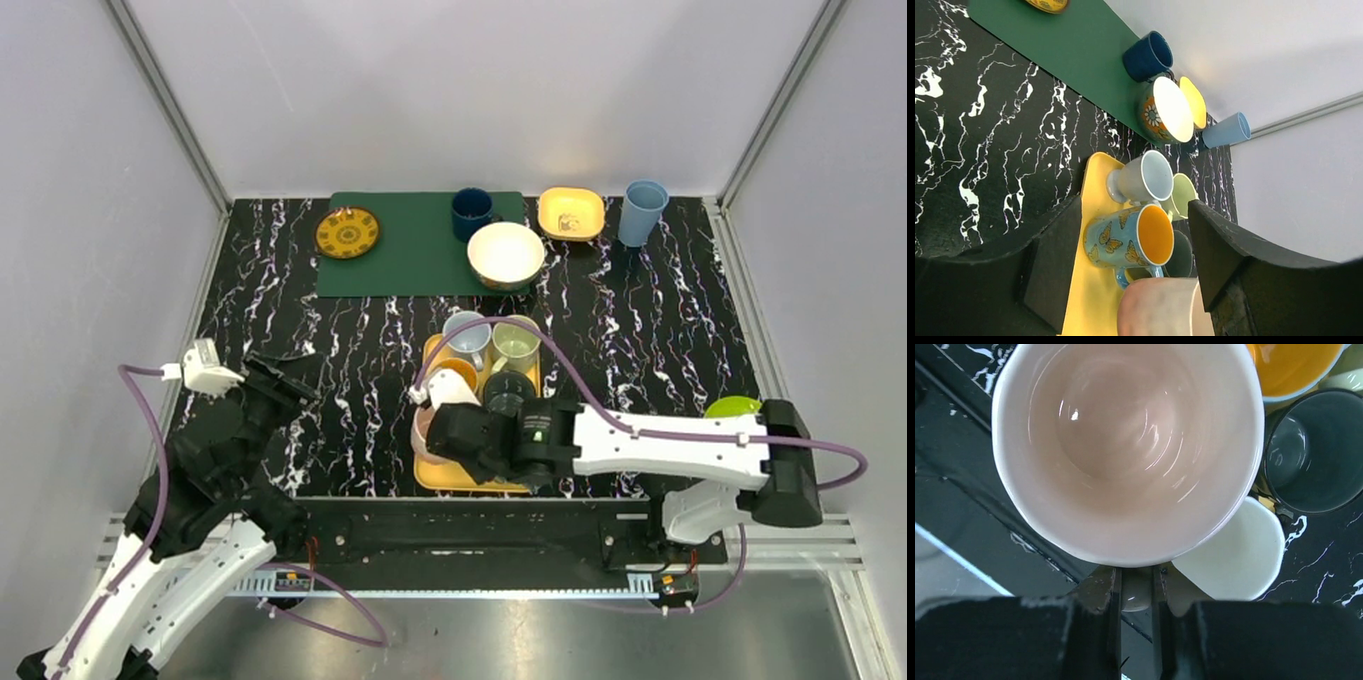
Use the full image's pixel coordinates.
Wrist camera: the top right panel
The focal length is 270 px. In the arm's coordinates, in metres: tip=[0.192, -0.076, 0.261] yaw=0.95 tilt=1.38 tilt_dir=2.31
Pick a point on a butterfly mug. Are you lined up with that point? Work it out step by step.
Butterfly mug: at (1118, 242)
Spot straight below the gripper: (970, 248)
Error right in the image ≈ 0.152 m
Error up in the image ≈ 0.019 m
Image right, in the arm's axes = (cos(yaw), sin(yaw)) = (cos(0.95), sin(0.95)) = (0.582, 0.813)
Image up, in the arm's axes = (-sin(yaw), cos(yaw)) = (-0.813, 0.582)
Move = error right × image right + error up × image up = 0.152 × (0.582, 0.813) + 0.019 × (-0.813, 0.582) = (0.073, 0.135) m
New position = tip + move = (0.192, -0.076) + (0.073, 0.135) = (0.265, 0.059) m
Distance to move = √(0.073² + 0.135²) = 0.153 m
Lined up (within 0.02 m)? 0.153 ≥ 0.02, so no
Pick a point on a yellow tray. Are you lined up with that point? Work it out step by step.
Yellow tray: at (1087, 295)
Spot straight below the gripper: (970, 248)
Error right in the image ≈ 0.171 m
Error up in the image ≈ -0.048 m
Image right, in the arm's axes = (cos(yaw), sin(yaw)) = (cos(0.95), sin(0.95)) = (0.582, 0.813)
Image up, in the arm's axes = (-sin(yaw), cos(yaw)) = (-0.813, 0.582)
Move = error right × image right + error up × image up = 0.171 × (0.582, 0.813) + (-0.048) × (-0.813, 0.582) = (0.139, 0.111) m
New position = tip + move = (0.192, -0.076) + (0.139, 0.111) = (0.331, 0.035) m
Distance to move = √(0.139² + 0.111²) = 0.178 m
Lined up (within 0.02 m)? 0.178 ≥ 0.02, so no
